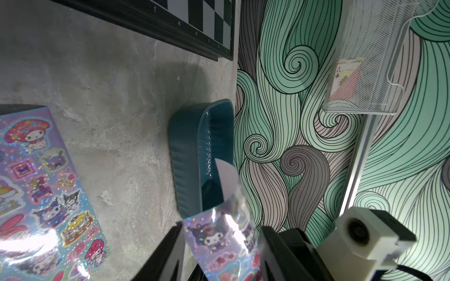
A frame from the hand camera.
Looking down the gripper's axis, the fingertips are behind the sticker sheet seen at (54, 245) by 2.6 cm.
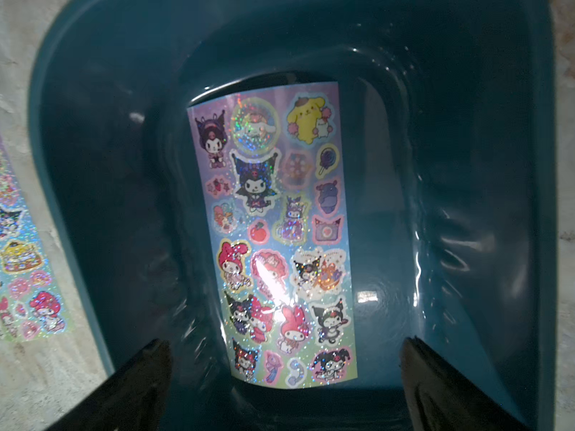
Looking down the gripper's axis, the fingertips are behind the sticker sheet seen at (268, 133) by 6.9 cm.
